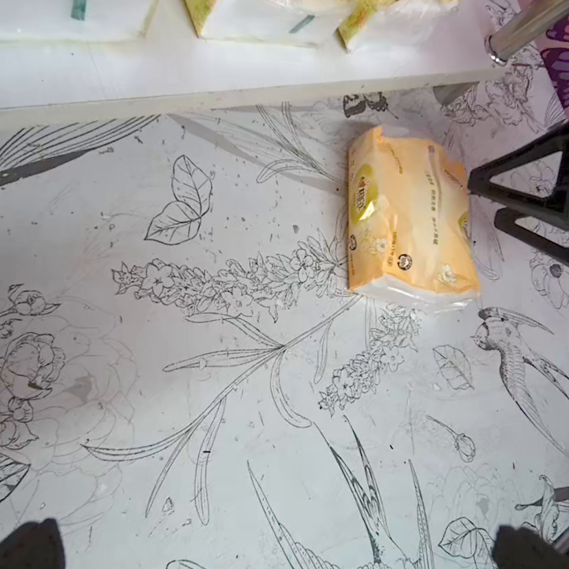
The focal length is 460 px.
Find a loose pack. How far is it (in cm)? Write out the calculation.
Location: (409, 228)
Endpoints: (413, 137), (413, 305)
Size in pixels = 305 - 137 = 168 px
Actual size: about 12.8 cm
Depth = focal length * actual size / size in pixels = 460 * 12.8 / 168 = 35.0 cm
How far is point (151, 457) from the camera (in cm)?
25.1
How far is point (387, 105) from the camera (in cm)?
43.2
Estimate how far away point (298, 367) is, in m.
0.310
